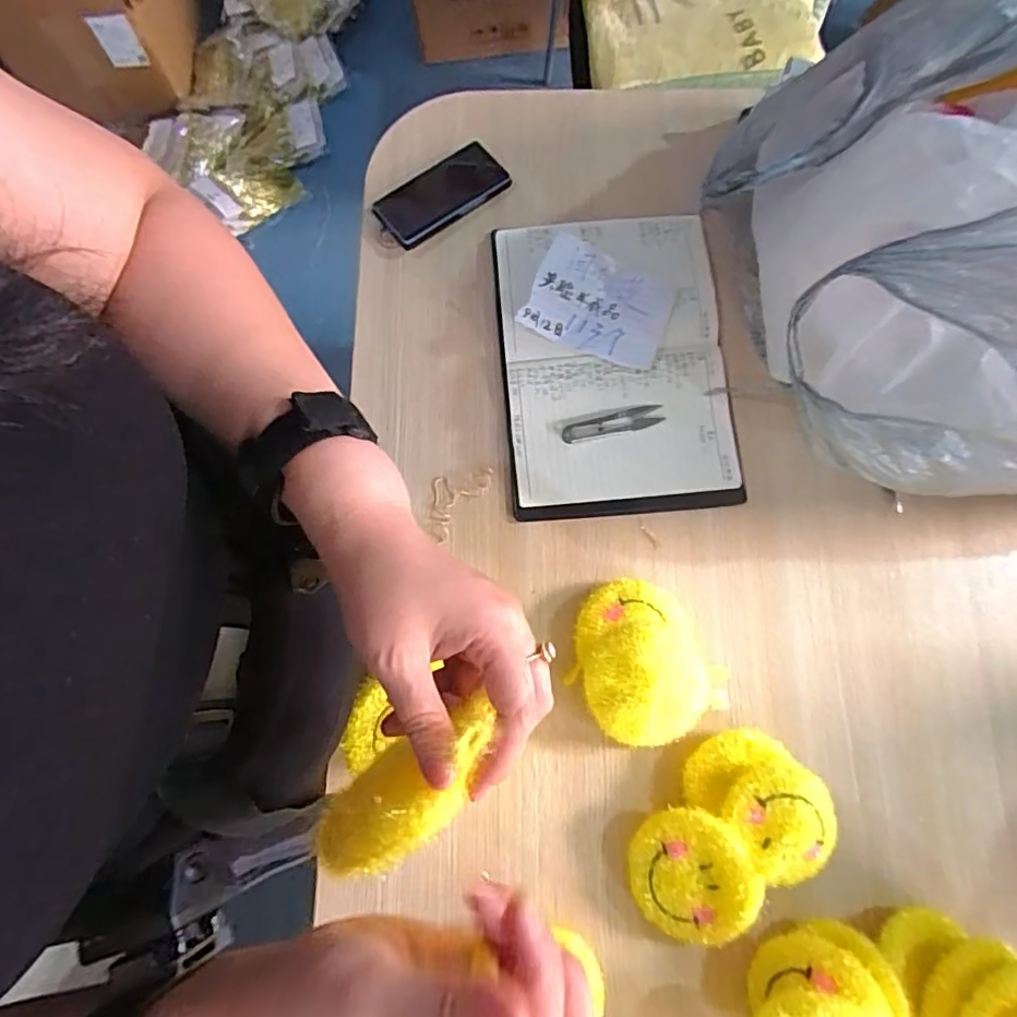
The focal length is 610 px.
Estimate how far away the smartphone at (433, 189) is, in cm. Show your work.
Edges: (384, 230), (496, 159)
Real size across the line of sight ≈ 16.1 cm
Size in the image = √((496 - 384)² + (230 - 159)²) = 133 px
Distance from the camera = focal length · real size / size in the image = 610 · 16.1 / 133 = 73.8 cm
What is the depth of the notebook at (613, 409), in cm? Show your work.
Edges: (607, 219), (632, 514)
Real size across the line of sight ≈ 33.4 cm
Size in the image = √((632 - 607)² + (514 - 219)²) = 296 px
Distance from the camera = focal length · real size / size in the image = 610 · 33.4 / 296 = 68.8 cm
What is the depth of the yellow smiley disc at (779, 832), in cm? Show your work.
Edges: (749, 768), (818, 873)
Real size across the line of sight ≈ 11.5 cm
Size in the image = √((818 - 749)² + (873 - 768)²) = 126 px
Distance from the camera = focal length · real size / size in the image = 610 · 11.5 / 126 = 55.7 cm
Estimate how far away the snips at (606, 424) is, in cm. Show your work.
Edges: (560, 435), (664, 416)
Real size across the line of sight ≈ 11.8 cm
Size in the image = √((664 - 560)² + (435 - 416)²) = 106 px
Distance from the camera = focal length · real size / size in the image = 610 · 11.8 / 106 = 67.9 cm
